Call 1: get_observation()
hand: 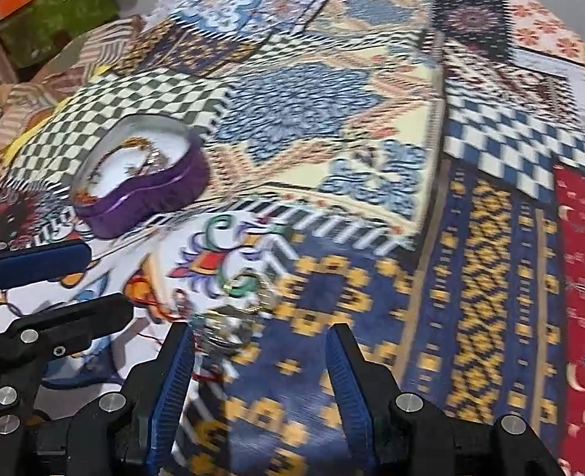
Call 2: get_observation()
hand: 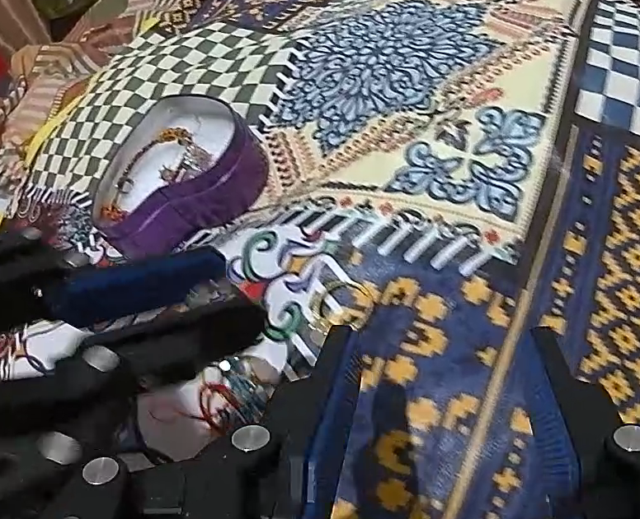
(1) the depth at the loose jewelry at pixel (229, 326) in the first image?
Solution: The distance between the lens and the loose jewelry at pixel (229, 326) in the first image is 15 centimeters.
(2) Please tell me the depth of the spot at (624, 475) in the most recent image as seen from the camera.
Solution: From where the picture was taken, the spot at (624, 475) in the most recent image is about 6 centimeters away.
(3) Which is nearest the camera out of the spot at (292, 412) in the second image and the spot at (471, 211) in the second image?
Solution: From the camera's viewpoint, the closer of the spot at (292, 412) in the second image and the spot at (471, 211) in the second image is the spot at (292, 412) in the second image.
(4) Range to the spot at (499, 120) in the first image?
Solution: The range from the camera to the spot at (499, 120) in the first image is 22 centimeters.
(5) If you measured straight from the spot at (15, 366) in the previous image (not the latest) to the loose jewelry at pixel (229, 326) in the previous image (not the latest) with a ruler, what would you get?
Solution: The vector from the spot at (15, 366) in the previous image (not the latest) to the loose jewelry at pixel (229, 326) in the previous image (not the latest) has a length of 9 centimeters.
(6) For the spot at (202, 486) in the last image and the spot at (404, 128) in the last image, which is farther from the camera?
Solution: Comparing the spot at (404, 128) in the last image and the spot at (202, 486) in the last image, the more distant object is the spot at (404, 128) in the last image.
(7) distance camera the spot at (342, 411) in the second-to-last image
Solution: From the lens, the spot at (342, 411) in the second-to-last image is about 9 centimeters away.
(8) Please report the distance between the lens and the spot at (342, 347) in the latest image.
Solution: Measured from the camera, the spot at (342, 347) in the latest image is 11 centimeters away.
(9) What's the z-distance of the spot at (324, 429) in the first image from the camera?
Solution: The estimated depth of the spot at (324, 429) in the first image from the camera is 11 centimeters.
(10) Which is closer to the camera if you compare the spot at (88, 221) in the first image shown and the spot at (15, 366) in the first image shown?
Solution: Between the spot at (15, 366) in the first image shown and the spot at (88, 221) in the first image shown, the nearer to the camera turns out to be the spot at (15, 366) in the first image shown.
